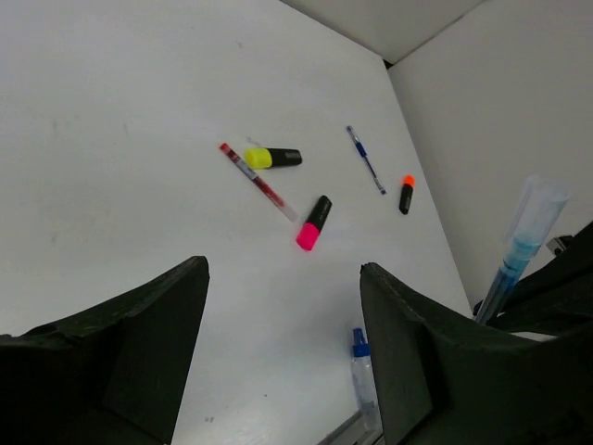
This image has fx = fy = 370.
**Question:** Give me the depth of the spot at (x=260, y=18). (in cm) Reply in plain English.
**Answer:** The distance between the lens and the spot at (x=260, y=18) is 61.0 cm.

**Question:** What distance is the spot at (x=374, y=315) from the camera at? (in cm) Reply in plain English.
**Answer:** From the lens, the spot at (x=374, y=315) is about 11.9 cm away.

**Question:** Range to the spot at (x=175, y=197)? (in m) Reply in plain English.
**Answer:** The spot at (x=175, y=197) lies at roughly 0.387 m from the camera.

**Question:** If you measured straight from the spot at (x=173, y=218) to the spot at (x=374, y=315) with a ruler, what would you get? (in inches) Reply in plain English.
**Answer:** The vector from the spot at (x=173, y=218) to the spot at (x=374, y=315) has a length of 11.9 in.

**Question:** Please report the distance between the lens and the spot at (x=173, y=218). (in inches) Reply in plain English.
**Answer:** In camera coordinates, the spot at (x=173, y=218) has a depth of 14.9 in.

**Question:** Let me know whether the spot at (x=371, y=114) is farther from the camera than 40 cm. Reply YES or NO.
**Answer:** YES.

